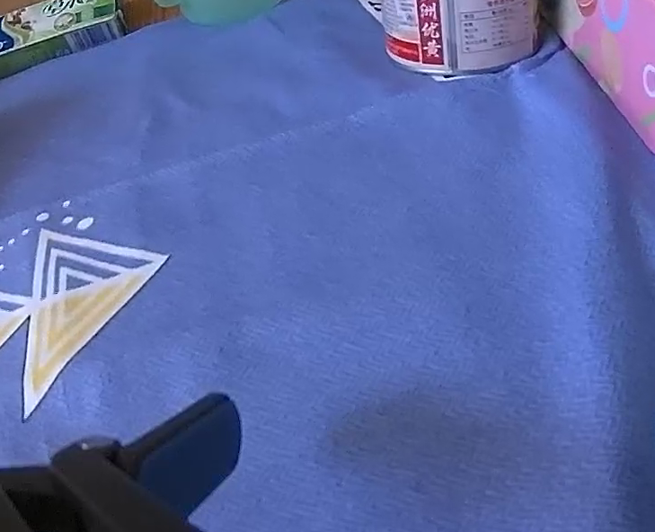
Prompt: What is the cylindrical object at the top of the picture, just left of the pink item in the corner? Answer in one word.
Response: Can

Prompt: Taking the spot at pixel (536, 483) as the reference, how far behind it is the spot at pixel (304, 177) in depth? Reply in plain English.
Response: The extra depth of the spot at pixel (304, 177) over the spot at pixel (536, 483) is 10.4 cm.

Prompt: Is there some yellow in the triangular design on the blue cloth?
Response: Yes, the lower part of the triangular design is yellow.

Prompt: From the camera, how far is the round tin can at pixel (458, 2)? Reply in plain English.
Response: From where the picture was taken, the round tin can at pixel (458, 2) is about 27.1 cm away.

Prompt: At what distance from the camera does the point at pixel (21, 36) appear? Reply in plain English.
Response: The depth of the point at pixel (21, 36) is 41.6 cm.

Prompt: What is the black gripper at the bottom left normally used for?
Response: It is used for grasping and picking up objects.

